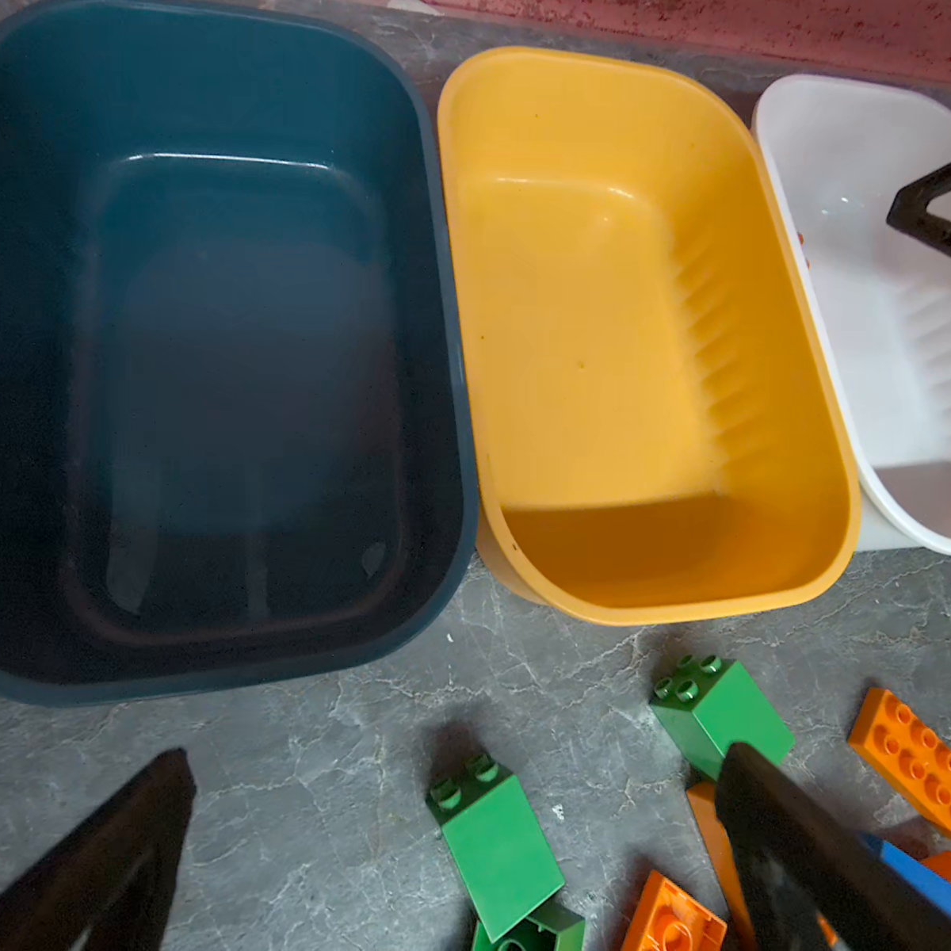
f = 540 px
Scanning the photo from the right edge inward, does the orange brick near (901, 747) show up later than the green lego near (711, 708)?
Answer: no
From the camera's view, which side of the orange brick near (901, 747), left or right, is nearer to the gripper?
Answer: left
Would a small pan to the left move the green lego near (711, 708) closer to the edge of the picture?
Answer: yes
